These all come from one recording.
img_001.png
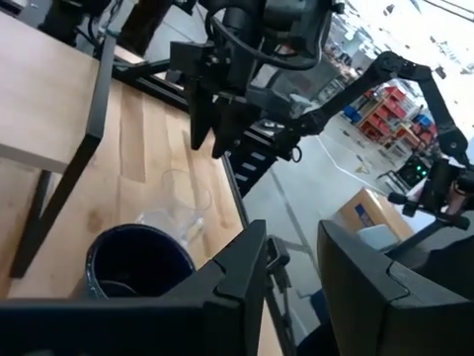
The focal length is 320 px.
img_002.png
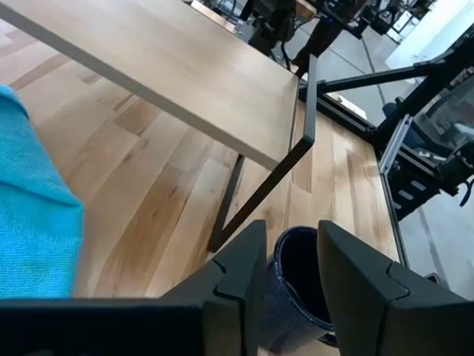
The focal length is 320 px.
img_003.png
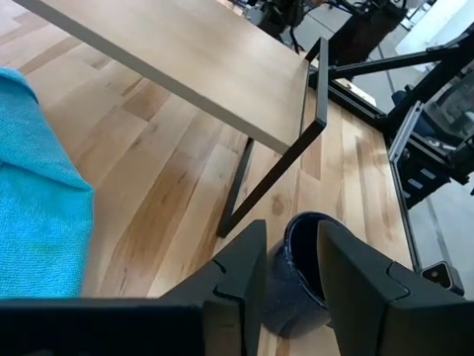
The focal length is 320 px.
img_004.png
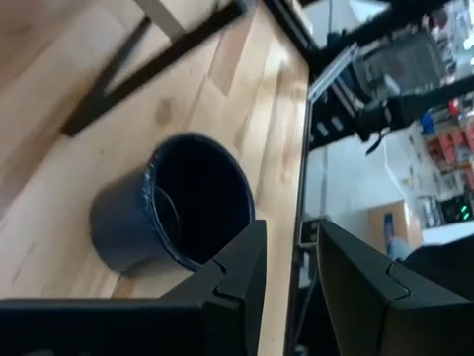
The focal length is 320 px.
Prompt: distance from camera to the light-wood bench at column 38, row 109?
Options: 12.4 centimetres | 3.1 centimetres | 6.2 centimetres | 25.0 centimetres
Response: 25.0 centimetres

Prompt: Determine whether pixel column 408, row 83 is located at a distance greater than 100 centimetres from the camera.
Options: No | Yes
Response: Yes

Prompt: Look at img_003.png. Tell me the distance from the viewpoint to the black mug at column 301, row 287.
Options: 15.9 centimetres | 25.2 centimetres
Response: 25.2 centimetres

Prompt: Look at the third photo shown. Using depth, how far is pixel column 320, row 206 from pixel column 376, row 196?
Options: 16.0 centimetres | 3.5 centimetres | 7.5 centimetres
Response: 16.0 centimetres

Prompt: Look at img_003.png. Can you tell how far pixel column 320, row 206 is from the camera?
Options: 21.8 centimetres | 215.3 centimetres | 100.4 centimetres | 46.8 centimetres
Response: 46.8 centimetres

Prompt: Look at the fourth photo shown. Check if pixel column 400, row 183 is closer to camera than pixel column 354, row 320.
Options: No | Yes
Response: No

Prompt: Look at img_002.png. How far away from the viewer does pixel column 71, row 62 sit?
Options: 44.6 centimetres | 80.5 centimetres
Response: 44.6 centimetres

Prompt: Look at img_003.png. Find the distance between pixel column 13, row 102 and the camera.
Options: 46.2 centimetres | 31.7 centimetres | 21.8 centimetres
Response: 31.7 centimetres

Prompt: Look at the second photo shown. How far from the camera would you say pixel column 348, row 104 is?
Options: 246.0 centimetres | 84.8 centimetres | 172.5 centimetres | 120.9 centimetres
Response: 84.8 centimetres

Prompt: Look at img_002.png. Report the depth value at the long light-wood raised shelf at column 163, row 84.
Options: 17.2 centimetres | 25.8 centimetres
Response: 25.8 centimetres

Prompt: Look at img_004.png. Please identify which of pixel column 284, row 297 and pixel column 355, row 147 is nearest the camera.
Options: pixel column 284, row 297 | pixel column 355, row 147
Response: pixel column 284, row 297

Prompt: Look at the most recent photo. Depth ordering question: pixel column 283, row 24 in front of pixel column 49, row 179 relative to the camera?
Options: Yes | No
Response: No

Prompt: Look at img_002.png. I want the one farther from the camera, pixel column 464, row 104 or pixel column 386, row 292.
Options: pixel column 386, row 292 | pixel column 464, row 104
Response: pixel column 464, row 104

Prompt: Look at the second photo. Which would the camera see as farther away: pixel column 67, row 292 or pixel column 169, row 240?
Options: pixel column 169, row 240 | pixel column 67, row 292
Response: pixel column 169, row 240

